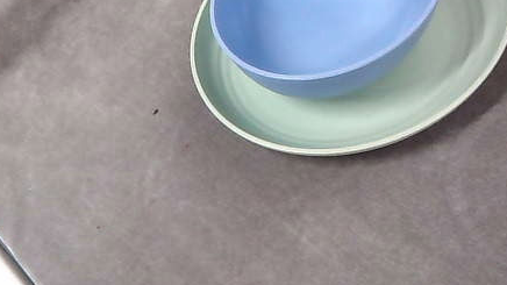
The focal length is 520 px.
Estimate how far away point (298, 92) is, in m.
0.313
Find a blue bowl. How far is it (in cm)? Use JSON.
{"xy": [316, 15], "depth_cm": 36.6}
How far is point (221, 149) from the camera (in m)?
0.365
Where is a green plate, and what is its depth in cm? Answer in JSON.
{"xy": [462, 47], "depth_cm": 31.8}
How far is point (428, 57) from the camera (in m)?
0.331
